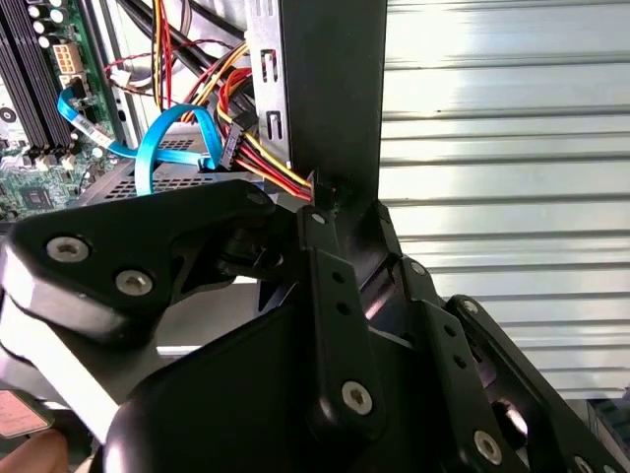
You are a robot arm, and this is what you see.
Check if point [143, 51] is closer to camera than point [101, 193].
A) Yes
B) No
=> B) No
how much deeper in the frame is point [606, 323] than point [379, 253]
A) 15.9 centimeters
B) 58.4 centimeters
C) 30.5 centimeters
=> C) 30.5 centimeters
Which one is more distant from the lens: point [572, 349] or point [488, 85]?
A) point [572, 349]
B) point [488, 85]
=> A) point [572, 349]
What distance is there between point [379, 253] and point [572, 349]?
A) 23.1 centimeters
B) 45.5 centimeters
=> B) 45.5 centimeters
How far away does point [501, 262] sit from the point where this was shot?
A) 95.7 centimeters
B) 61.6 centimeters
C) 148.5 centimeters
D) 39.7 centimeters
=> D) 39.7 centimeters
